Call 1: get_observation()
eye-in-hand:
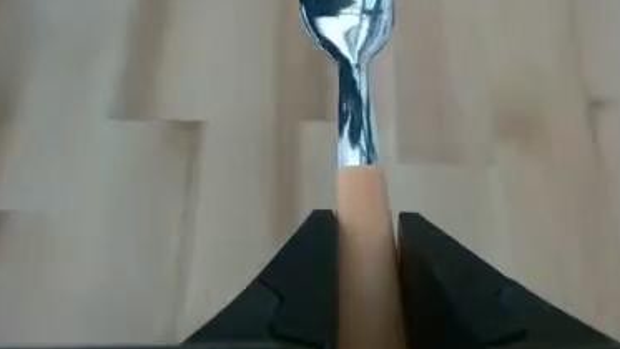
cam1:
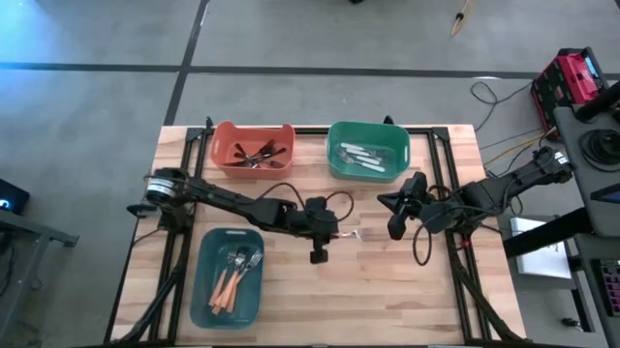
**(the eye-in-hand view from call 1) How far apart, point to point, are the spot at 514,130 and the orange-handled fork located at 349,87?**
It comes to 149 millimetres.

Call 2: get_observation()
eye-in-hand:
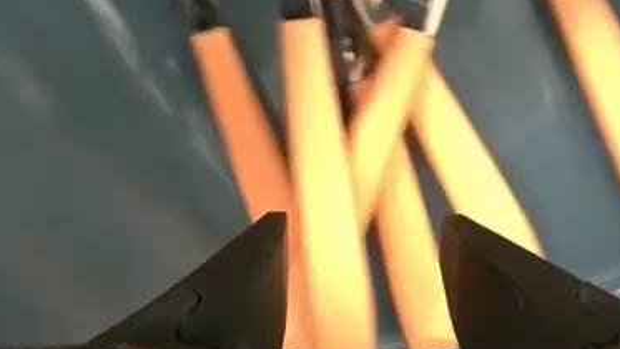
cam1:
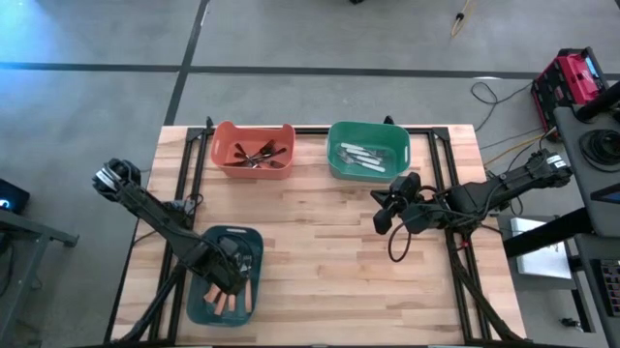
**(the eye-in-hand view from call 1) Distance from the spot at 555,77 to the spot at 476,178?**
Best guess: 68 millimetres.

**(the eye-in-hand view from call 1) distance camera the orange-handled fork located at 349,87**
115 millimetres from the camera.

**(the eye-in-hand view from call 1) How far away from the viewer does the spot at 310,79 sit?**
Roughly 252 millimetres from the viewpoint.

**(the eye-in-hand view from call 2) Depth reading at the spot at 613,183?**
Roughly 179 millimetres.

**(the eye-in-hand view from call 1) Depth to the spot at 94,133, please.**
I'd say 242 millimetres.

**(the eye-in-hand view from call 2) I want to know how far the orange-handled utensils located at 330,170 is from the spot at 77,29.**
They're about 83 millimetres apart.

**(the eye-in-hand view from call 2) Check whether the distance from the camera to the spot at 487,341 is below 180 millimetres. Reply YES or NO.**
YES

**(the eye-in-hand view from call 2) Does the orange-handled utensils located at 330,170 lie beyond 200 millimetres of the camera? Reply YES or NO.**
NO

